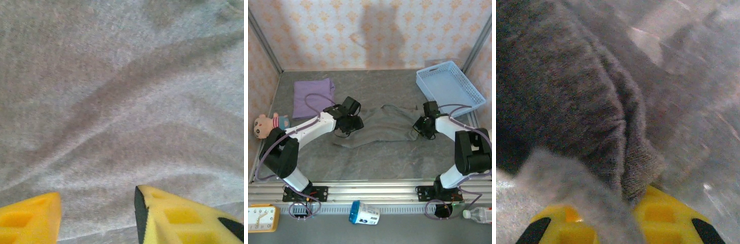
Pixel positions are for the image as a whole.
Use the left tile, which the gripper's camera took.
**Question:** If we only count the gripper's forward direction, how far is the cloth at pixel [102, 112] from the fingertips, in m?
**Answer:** 0.082 metres along the approach axis.

